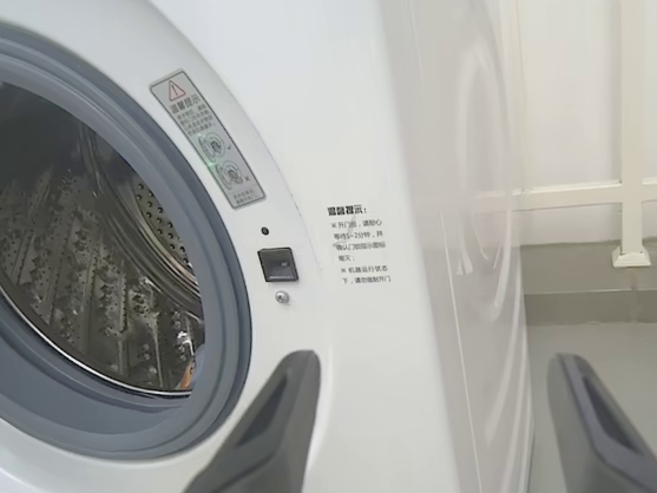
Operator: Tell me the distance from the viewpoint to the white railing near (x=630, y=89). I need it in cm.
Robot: 104.6 cm.
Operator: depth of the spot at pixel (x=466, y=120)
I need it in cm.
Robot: 42.6 cm.
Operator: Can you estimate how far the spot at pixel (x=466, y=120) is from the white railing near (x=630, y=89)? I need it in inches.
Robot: 31.4 in.
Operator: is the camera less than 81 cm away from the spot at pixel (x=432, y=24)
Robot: Yes.
